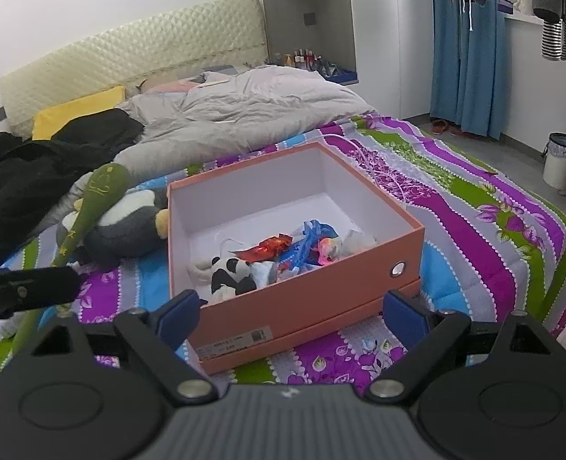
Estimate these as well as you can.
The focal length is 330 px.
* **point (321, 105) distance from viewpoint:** 1.06 meters.
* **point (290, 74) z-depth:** 1.39 meters.
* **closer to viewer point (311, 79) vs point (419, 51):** Point (311, 79).
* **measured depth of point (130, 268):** 0.58 meters.
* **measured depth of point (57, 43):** 1.46 meters.
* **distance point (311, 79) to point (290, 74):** 0.12 meters.
